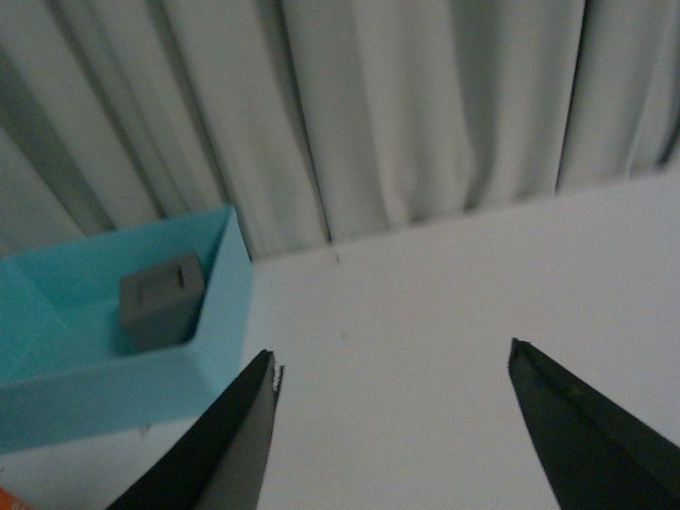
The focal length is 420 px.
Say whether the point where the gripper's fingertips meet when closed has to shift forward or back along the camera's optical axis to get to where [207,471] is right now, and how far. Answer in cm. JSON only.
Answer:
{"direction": "back", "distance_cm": 3.6}

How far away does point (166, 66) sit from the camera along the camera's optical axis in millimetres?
437

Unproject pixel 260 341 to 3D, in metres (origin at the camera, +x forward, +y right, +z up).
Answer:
(0.471, -0.089, -0.091)

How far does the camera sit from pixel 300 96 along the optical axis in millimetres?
476

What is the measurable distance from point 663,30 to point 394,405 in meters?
0.499

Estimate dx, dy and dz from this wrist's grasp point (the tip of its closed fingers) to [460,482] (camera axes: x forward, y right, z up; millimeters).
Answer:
(217, 83, -146)

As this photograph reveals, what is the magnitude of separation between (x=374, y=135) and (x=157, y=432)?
15.46 inches

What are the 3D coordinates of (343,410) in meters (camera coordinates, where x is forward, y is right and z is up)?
(0.385, 0.003, -0.137)

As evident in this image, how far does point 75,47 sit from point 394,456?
1.631 feet

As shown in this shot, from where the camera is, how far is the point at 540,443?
0.287 feet

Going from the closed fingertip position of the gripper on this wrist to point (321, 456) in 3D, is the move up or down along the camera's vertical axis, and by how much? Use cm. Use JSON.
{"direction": "down", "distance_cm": 14.3}

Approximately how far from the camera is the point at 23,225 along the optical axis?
0.521 m

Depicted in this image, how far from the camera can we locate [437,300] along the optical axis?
18.44 inches

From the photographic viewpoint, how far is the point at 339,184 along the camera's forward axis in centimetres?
54.2

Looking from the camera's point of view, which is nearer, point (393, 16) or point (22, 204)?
point (393, 16)

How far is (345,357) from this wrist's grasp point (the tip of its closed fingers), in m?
0.340

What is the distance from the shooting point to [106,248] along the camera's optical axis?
54.1cm

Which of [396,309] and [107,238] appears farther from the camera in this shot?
[107,238]

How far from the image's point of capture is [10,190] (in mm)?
488

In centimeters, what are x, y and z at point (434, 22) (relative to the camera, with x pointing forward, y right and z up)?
(44.2, 9.8, 24.9)

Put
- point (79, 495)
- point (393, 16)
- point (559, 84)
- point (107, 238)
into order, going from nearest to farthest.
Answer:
point (79, 495), point (393, 16), point (559, 84), point (107, 238)

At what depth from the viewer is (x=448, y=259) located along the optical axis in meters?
0.515

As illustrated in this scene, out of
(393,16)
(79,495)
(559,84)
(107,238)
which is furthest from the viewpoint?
(107,238)

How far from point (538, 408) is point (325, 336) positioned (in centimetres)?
37.9

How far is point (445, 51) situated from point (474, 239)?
8.74 inches

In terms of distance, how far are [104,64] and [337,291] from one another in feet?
1.132
